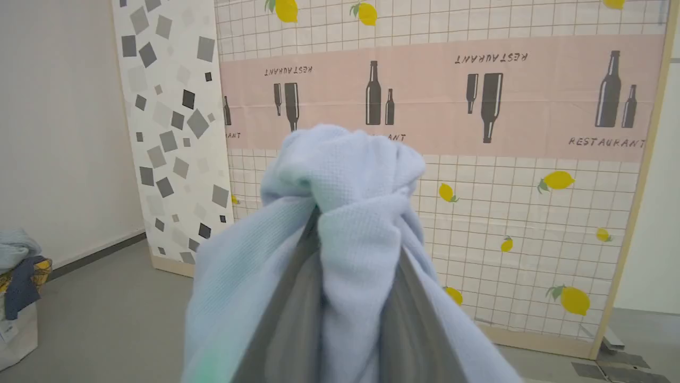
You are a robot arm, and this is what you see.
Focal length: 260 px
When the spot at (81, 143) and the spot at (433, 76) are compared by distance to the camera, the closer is the spot at (433, 76).
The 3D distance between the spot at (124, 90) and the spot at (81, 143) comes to 48.3 cm.
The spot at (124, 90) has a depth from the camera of 108.0 cm.
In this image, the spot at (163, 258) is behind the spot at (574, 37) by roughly 64.4 cm.
